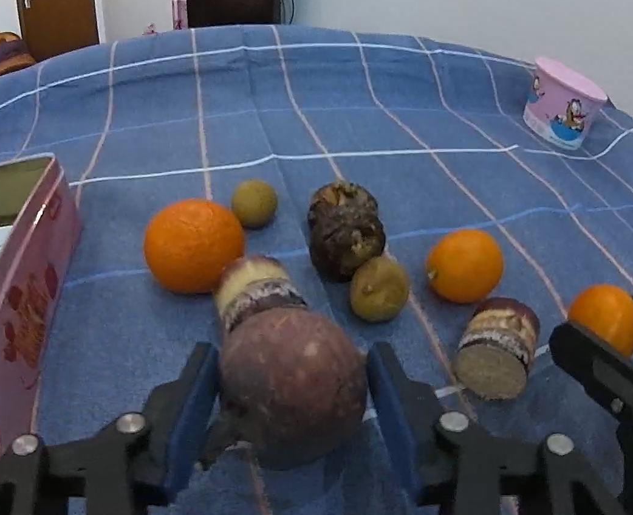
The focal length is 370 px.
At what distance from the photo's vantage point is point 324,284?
0.581 ft

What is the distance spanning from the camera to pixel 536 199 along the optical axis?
0.253 m

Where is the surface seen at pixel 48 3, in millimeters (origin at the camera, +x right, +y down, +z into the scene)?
(-2720, -2657, 2401)

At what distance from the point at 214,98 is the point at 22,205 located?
203 mm

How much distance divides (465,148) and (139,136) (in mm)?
282

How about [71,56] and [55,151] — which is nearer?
[55,151]

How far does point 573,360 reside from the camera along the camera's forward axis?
0.108 meters

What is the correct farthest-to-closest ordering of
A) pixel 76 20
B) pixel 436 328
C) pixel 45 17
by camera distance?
pixel 76 20
pixel 45 17
pixel 436 328

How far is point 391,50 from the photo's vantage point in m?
0.370

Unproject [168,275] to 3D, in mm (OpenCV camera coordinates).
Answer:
(-63, 8, 150)

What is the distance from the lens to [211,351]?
108 mm

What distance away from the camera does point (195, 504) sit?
10.0cm

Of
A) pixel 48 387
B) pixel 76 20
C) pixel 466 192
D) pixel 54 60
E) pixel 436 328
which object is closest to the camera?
pixel 48 387

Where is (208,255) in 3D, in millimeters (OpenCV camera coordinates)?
(-45, -1, 151)

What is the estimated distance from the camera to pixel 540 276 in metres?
0.193

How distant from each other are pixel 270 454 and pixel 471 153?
29.1 cm

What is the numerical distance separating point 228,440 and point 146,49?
377 millimetres

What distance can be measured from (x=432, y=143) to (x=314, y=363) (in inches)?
10.28

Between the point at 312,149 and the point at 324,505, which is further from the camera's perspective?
the point at 312,149

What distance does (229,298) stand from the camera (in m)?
0.135

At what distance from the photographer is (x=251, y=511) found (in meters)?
0.101

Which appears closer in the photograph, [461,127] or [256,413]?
[256,413]

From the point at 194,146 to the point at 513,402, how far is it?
10.38 inches
